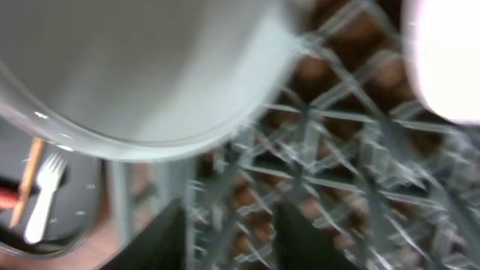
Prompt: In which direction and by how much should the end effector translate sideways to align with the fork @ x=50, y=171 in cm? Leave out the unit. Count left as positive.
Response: 22.4

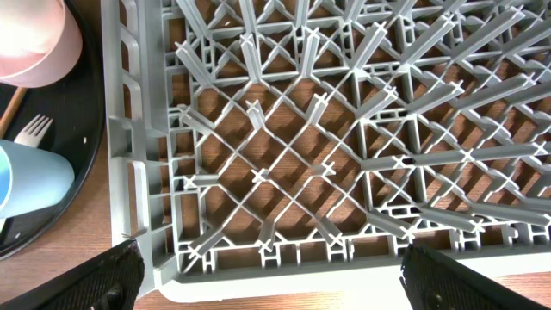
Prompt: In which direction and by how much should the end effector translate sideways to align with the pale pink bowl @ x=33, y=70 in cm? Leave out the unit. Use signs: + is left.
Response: 22.9

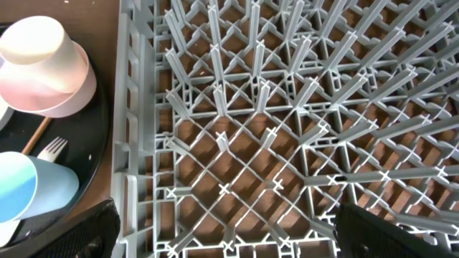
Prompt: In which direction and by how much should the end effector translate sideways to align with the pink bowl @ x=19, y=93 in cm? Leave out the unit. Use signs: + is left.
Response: 29.6

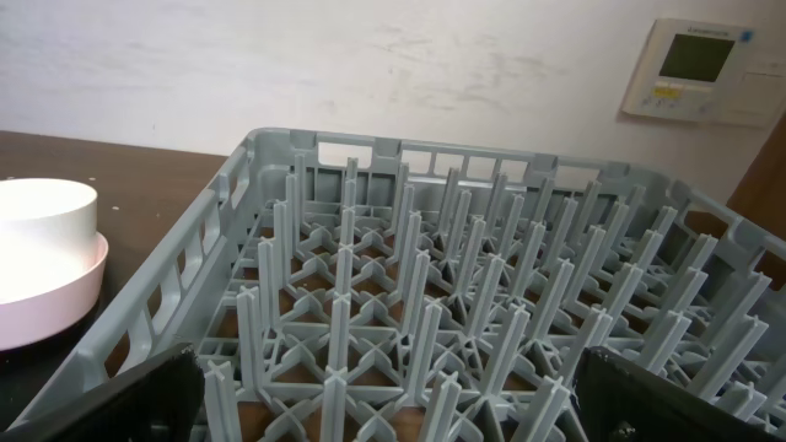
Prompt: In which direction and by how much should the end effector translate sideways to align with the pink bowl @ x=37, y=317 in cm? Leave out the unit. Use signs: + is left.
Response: 23.0

